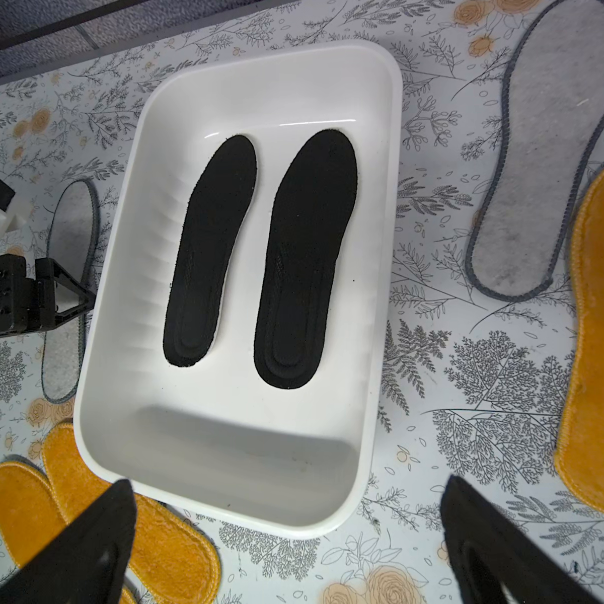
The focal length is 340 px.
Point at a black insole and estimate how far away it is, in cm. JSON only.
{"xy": [318, 185], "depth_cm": 32.4}
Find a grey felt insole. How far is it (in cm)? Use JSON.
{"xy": [567, 66], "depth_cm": 28.4}
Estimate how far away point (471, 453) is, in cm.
25.3
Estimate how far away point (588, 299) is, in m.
0.244
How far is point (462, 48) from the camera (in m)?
0.321
